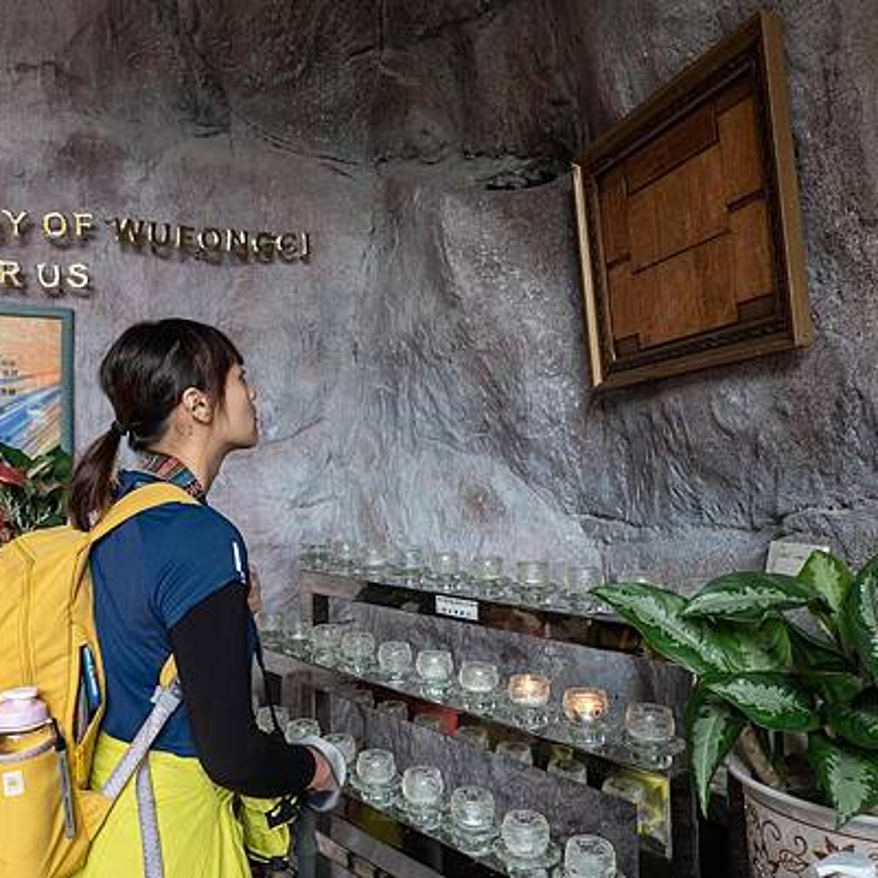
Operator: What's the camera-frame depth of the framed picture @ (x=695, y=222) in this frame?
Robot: 2.1 meters from the camera.
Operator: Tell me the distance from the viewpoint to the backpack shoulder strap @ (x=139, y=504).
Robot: The camera is 1.5 meters from the backpack shoulder strap @ (x=139, y=504).
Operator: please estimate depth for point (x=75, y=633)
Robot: Close to 1.5 meters.
